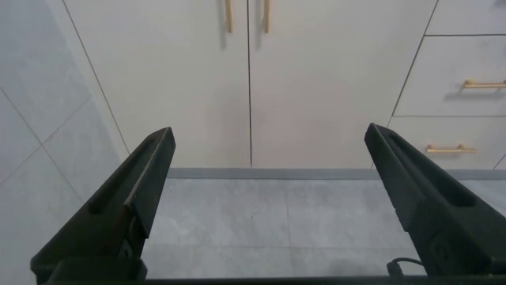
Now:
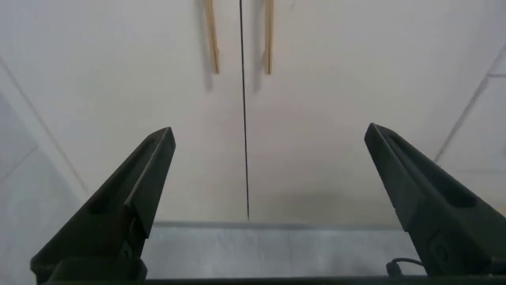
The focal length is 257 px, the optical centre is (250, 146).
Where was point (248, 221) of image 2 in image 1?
[251, 167]
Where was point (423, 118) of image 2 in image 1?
[380, 71]
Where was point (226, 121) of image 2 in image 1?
[235, 73]
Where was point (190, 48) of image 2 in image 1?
[211, 15]
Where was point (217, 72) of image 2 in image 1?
[229, 31]
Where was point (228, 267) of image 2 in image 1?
[234, 208]
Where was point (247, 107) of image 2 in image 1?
[250, 61]
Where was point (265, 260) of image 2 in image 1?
[264, 202]
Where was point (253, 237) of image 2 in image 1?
[254, 186]
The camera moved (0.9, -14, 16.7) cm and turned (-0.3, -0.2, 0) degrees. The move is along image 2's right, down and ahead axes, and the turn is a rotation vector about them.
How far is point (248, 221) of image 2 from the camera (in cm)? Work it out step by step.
Match in image 1: (251, 167)
Lens distortion: small
Corrected for the turn = (251, 167) rotated by (0.3, 0.2, 0) degrees = (252, 166)
Parallax in y = 166 - 221 = -55 px
Pixels from centre = 166 - 146 = 20 px
Depth = (focal length * move down - pixels from centre * move ahead) / parallax = (257 * (-14) - 20 * 16.7) / (-55) = (-3598 - 334) / (-55) = -3932 / (-55) = 71.5 cm
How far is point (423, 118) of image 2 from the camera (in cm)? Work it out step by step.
Match in image 1: (380, 71)
Lens distortion: small
Corrected for the turn = (380, 71) rotated by (0.3, 0.2, 0) degrees = (381, 69)
Parallax in y = 69 - 118 = -49 px
Pixels from centre = 69 - 146 = -77 px
Depth = (focal length * move down - pixels from centre * move ahead) / parallax = (257 * (-14) - (-77) * 16.7) / (-49) = (-3598 - (-1285.9)) / (-49) = -2312.1 / (-49) = 47.2 cm
